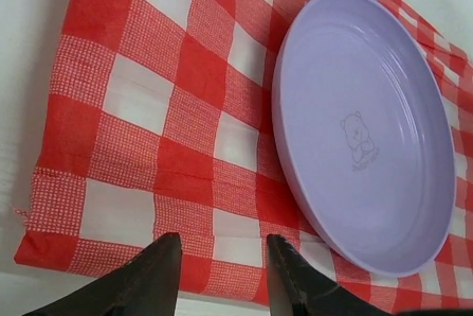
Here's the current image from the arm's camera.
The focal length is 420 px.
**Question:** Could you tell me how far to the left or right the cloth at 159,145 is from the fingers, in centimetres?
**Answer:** Left 3.3 cm.

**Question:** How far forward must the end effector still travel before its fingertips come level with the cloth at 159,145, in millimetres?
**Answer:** 58 mm.

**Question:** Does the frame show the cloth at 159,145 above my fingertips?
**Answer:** Yes.

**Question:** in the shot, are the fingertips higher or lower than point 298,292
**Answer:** Higher.

